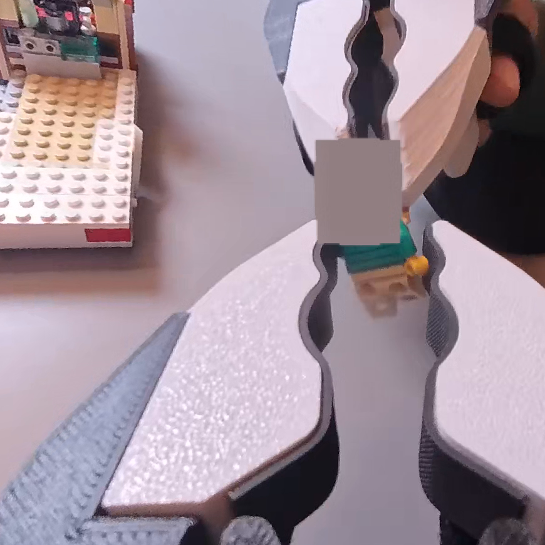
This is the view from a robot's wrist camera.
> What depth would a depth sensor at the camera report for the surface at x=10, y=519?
7.0 centimeters
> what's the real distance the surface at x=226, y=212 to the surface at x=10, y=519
20.2 centimeters
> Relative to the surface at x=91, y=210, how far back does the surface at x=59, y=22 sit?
4.5 centimeters
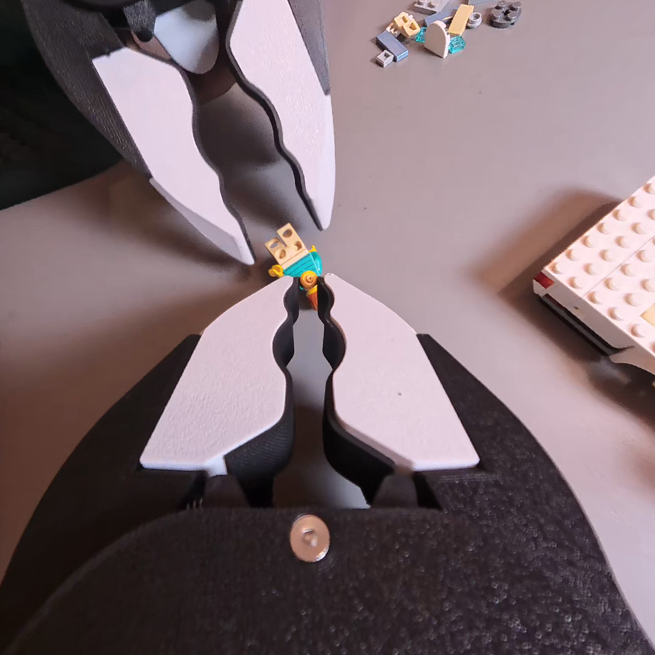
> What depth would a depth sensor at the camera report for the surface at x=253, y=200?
19.0 centimeters
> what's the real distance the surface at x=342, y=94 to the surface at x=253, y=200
8.6 centimeters
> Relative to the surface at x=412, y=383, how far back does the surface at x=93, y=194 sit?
12.9 centimeters
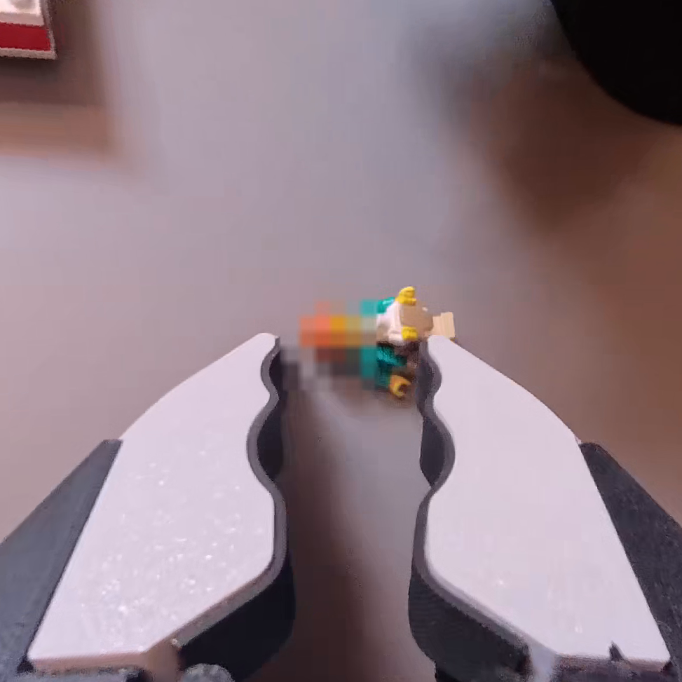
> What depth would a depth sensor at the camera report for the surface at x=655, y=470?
17.3 centimeters
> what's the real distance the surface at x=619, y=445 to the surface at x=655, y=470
1.5 centimeters
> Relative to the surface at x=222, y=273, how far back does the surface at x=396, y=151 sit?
2.3 centimeters
